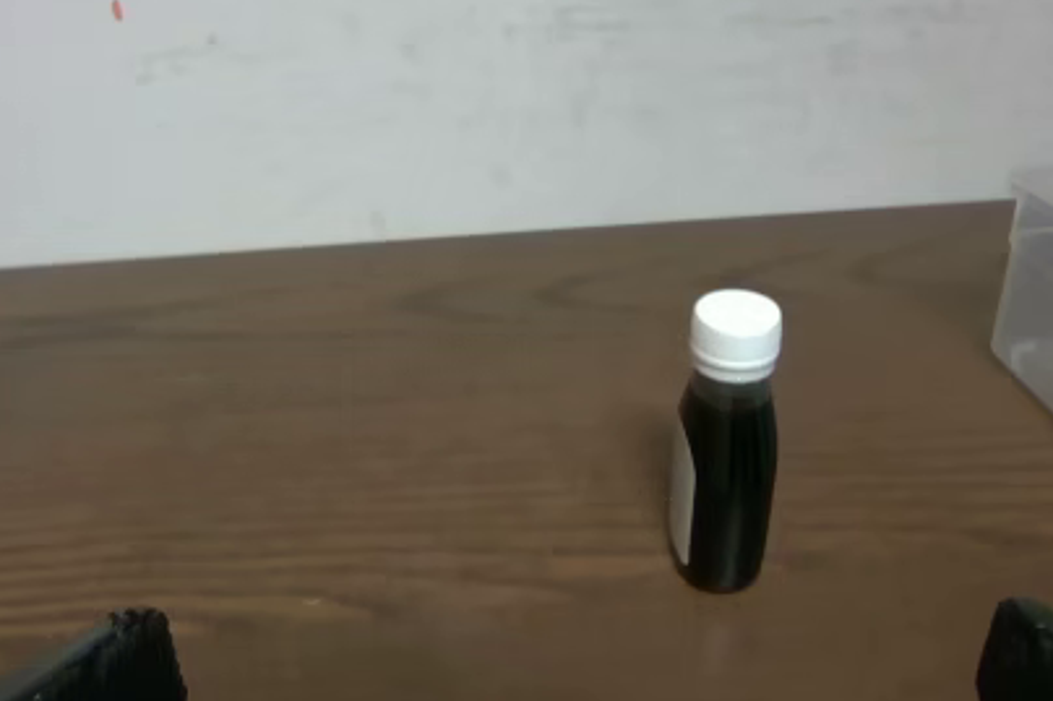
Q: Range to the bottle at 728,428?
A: 289 millimetres
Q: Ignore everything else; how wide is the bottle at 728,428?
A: 34 millimetres
